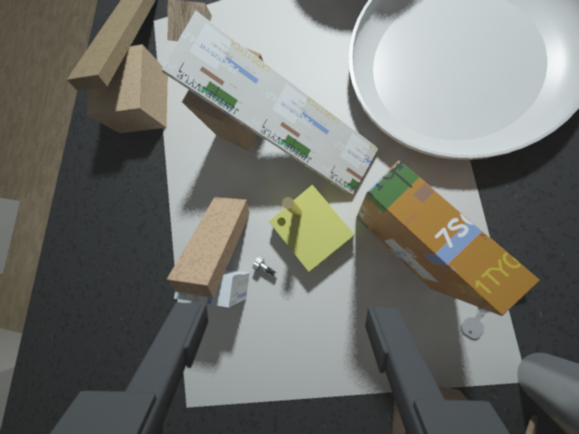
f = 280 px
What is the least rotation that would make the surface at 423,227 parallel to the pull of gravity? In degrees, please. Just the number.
90
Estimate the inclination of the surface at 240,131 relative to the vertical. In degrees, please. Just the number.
0
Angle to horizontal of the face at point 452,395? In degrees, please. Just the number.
90
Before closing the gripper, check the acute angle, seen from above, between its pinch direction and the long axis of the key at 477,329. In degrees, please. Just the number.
59
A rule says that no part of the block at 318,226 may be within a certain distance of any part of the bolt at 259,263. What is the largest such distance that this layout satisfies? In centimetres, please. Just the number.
3.4
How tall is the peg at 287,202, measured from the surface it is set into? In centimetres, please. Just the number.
6.5
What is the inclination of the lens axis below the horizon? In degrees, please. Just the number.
77
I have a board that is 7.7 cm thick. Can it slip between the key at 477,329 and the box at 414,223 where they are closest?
no
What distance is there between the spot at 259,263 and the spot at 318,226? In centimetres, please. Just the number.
8.8
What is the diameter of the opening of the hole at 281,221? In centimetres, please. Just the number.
1.1
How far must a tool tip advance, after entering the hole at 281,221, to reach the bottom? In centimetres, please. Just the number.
1.0
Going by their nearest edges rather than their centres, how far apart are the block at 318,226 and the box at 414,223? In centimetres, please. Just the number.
1.7
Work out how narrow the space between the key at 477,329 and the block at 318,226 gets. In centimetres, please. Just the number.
15.6
